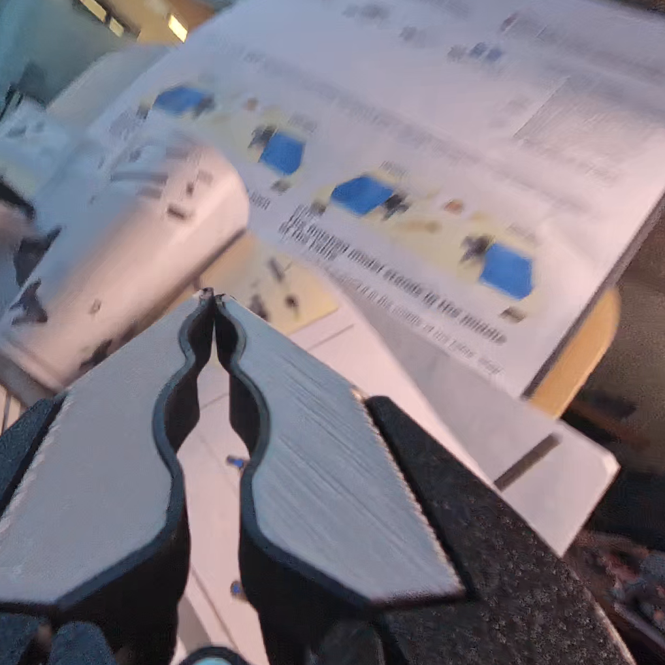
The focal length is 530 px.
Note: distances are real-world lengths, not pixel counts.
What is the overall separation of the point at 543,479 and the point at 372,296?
0.105 metres

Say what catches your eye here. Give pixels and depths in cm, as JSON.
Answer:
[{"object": "booklet", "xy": [134, 253], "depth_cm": 24.5}]

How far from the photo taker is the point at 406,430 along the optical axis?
0.307ft

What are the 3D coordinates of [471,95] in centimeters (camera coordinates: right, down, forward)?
(7.3, -13.6, 33.6)

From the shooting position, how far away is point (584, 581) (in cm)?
149.6

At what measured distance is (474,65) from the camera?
1.165 feet

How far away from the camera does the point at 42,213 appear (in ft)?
0.866

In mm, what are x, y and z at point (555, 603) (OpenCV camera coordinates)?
(25, 33, 70)

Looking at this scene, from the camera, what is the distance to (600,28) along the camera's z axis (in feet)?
1.299

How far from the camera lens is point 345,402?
98 mm

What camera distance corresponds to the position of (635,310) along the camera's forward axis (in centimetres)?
357.1

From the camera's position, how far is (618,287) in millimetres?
3632
